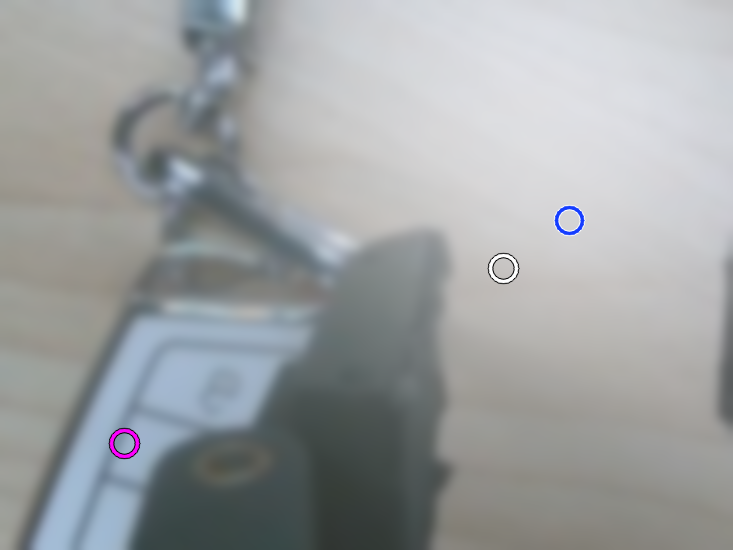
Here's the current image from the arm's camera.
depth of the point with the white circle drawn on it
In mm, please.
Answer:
146 millimeters
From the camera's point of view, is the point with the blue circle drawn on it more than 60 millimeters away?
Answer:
Yes
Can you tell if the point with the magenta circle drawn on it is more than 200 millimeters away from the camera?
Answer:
No
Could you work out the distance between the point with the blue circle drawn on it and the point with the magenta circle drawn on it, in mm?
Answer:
72 millimeters
